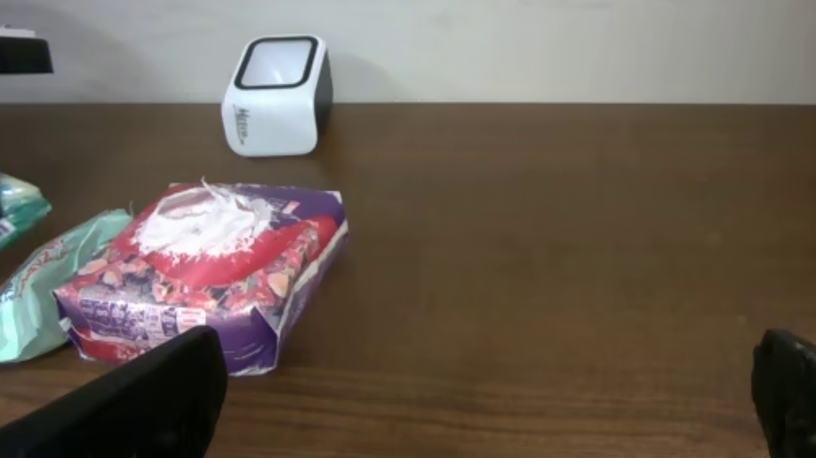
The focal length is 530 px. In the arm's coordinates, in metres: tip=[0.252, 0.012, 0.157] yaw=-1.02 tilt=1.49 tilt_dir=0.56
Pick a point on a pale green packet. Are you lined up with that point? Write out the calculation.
Pale green packet: at (13, 334)
Spot straight below the gripper: below the image
Offset right in the image ≈ -0.260 m
Offset up in the image ≈ 0.134 m
Image right, in the arm's axes = (cos(yaw), sin(yaw)) = (cos(-1.02), sin(-1.02)) = (0.523, -0.852)
Image up, in the arm's axes = (-sin(yaw), cos(yaw)) = (0.852, 0.523)
Move = offset right × image right + offset up × image up = -0.260 × (0.523, -0.852) + 0.134 × (0.852, 0.523) = (-0.022, 0.292) m
New position = tip + move = (0.252, 0.012) + (-0.022, 0.292) = (0.230, 0.304) m
Length of the move = √((-0.022)² + 0.292²) = 0.293 m
Lined up (within 0.02 m)? 0.293 ≥ 0.02, so no
